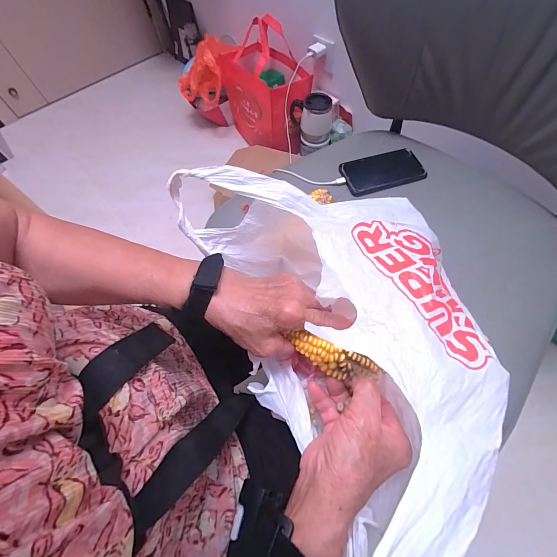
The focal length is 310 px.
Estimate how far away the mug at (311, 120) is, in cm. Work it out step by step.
Endpoints: (315, 91), (315, 148)
Physical span ~ 18.4 cm
Apparent span = 148 - 91 = 57 px
Distance from the camera = focal length * physical span / apparent span = 310 * 18.4 / 57 = 100.1 cm
